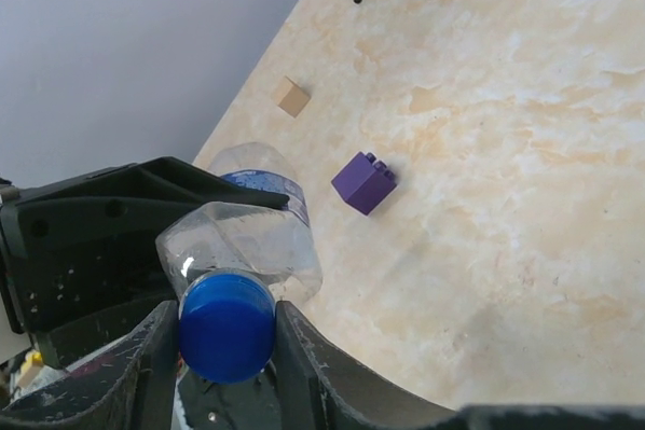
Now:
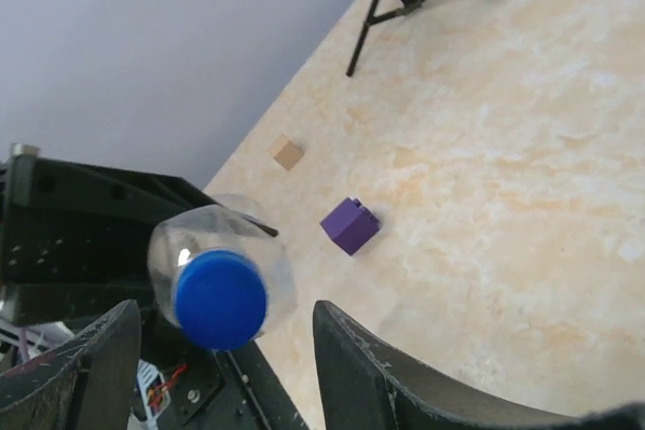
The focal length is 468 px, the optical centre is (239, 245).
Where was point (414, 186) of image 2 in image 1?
[434, 135]
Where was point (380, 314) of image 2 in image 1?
[399, 281]
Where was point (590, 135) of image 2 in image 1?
[644, 69]
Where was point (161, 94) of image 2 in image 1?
[151, 38]
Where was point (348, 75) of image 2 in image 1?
[357, 2]
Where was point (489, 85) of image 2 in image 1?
[520, 9]
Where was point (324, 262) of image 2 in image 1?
[338, 221]
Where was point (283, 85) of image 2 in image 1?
[284, 15]
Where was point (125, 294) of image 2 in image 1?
moved
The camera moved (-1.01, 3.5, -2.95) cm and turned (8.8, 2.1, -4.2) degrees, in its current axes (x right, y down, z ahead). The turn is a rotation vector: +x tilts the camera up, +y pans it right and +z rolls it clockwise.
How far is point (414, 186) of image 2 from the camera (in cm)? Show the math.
In image 1: (434, 135)
Lens distortion: small
With the camera's turn undone = (434, 135) rotated by (-8.8, -2.1, 4.2) degrees = (415, 223)
Shift in y = 223 - 186 = 37 px
Pixels from centre = 223 - 245 = -22 px
Depth = (focal length * move down - pixels from centre * move ahead) / shift = (468 * 3.5 - (-22) * (-2.95)) / 37 = (1638 - 64.9) / 37 = 1573.1 / 37 = 42.5 cm
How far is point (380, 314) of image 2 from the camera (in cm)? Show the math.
In image 1: (399, 281)
Lens distortion: small
With the camera's turn undone = (399, 281) rotated by (-8.8, -2.1, 4.2) degrees = (378, 365)
Shift in y = 365 - 314 = 51 px
Pixels from centre = 365 - 245 = 120 px
Depth = (focal length * move down - pixels from centre * move ahead) / shift = (468 * 3.5 - 120 * (-2.95)) / 51 = (1638 - (-354)) / 51 = 1992 / 51 = 39.1 cm
